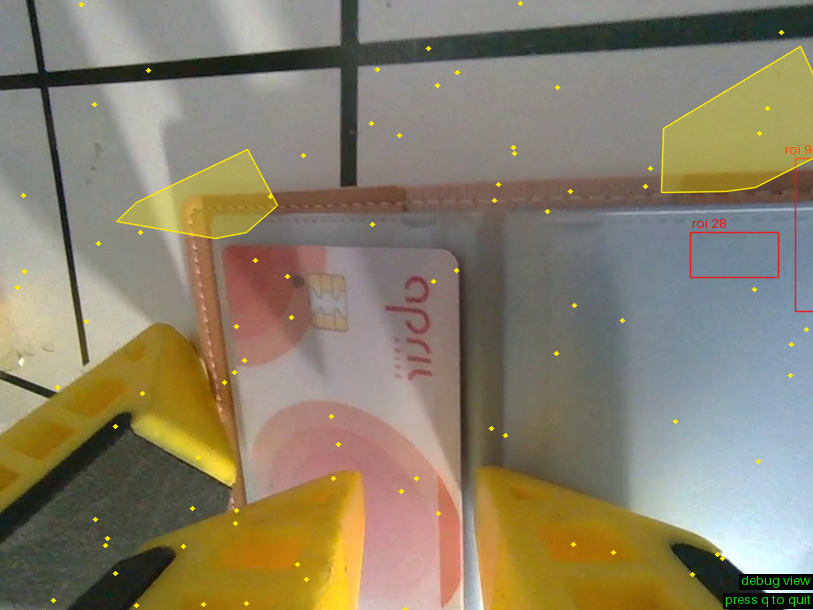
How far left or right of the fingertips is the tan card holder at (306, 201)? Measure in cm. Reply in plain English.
It's 2 cm to the left.
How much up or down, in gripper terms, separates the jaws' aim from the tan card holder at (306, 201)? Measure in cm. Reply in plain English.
Nudge it 5 cm up.
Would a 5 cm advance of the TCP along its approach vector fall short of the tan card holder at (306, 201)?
nope
